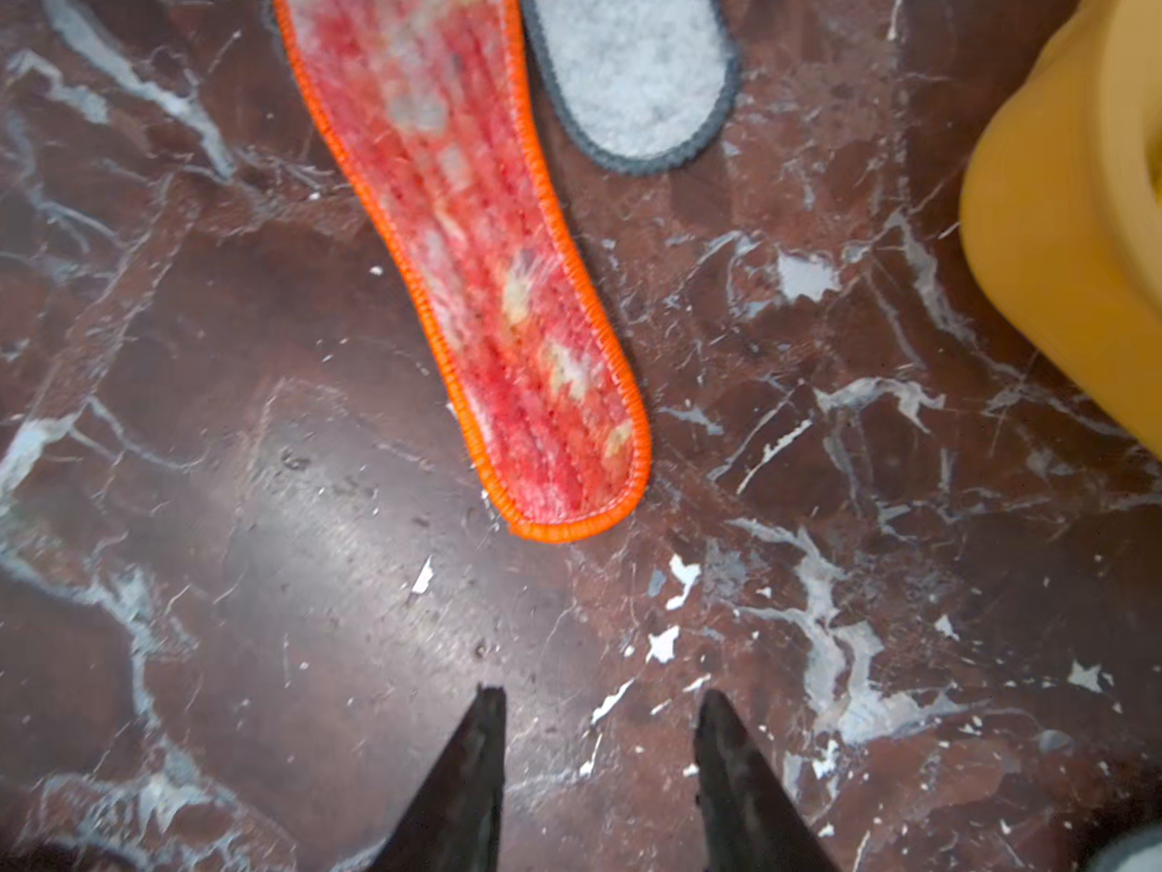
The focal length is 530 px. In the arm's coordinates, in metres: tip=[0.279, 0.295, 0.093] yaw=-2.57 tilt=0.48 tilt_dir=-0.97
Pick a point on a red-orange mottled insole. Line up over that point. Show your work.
Red-orange mottled insole: pixel (399, 4)
Where the gripper would land: (600, 572)
Offset right in the image ≈ -0.066 m
Offset up in the image ≈ 0.172 m
Image right, in the arm's axes = (cos(yaw), sin(yaw)) = (cos(-2.57), sin(-2.57)) = (-0.841, -0.541)
Image up, in the arm's axes = (-sin(yaw), cos(yaw)) = (0.541, -0.841)
Move = offset right × image right + offset up × image up = -0.066 × (-0.841, -0.541) + 0.172 × (0.541, -0.841) = (0.149, -0.109) m
New position = tip + move = (0.279, 0.295) + (0.149, -0.109) = (0.428, 0.186) m
Length of the move = √(0.149² + (-0.109)²) = 0.185 m
Lined up already (within 0.02 m)? 0.185 ≥ 0.02, so no
